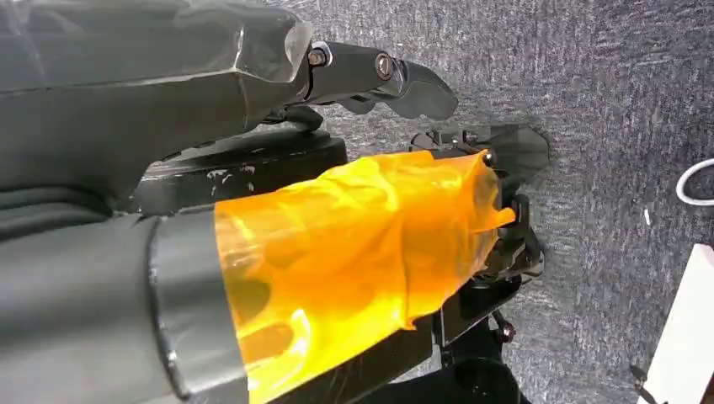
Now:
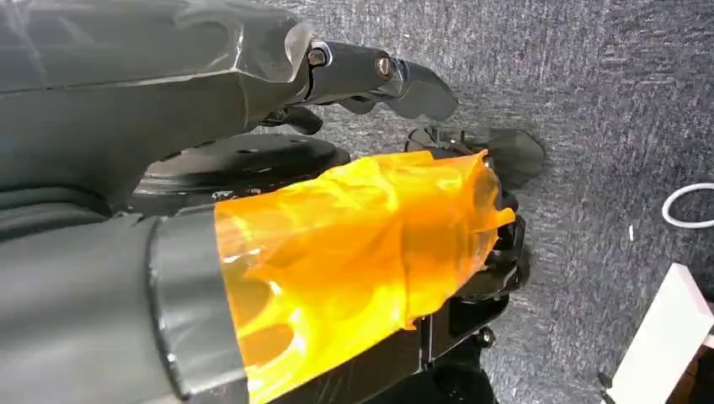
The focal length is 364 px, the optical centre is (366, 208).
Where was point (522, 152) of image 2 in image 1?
[525, 146]
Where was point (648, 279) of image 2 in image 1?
[671, 263]
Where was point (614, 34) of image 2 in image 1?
[604, 20]
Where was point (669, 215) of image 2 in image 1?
[684, 194]
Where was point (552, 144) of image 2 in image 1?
[555, 135]
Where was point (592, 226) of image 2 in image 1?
[606, 214]
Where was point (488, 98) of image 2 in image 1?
[486, 96]
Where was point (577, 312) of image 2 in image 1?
[601, 305]
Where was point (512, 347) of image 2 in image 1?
[537, 347]
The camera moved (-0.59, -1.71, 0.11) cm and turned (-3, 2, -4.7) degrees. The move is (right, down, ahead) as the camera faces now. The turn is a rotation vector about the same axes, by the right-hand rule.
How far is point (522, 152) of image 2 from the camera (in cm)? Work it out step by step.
In image 1: (525, 146)
Lens distortion: small
With the camera's turn undone = (525, 146) rotated by (3, -2, 4.7) degrees = (517, 140)
Shift in y = 140 - 152 = -12 px
Pixels from centre = 140 - 208 = -68 px
Depth = (focal length · move down - pixels from centre · move ahead) / shift = (364 · (-1.71) - (-68) · 0.11) / (-12) = (-622.44 - (-7.48)) / (-12) = -614.96 / (-12) = 51.2 cm
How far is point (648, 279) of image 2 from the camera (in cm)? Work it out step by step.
In image 1: (671, 263)
Lens distortion: small
With the camera's turn undone = (671, 263) rotated by (3, -2, 4.7) degrees = (643, 266)
Shift in y = 266 - 279 = -13 px
Pixels from centre = 266 - 208 = 58 px
Depth = (focal length · move down - pixels from centre · move ahead) / shift = (364 · (-1.71) - 58 · 0.11) / (-13) = (-622.44 - 6.38) / (-13) = -628.82 / (-13) = 48.4 cm
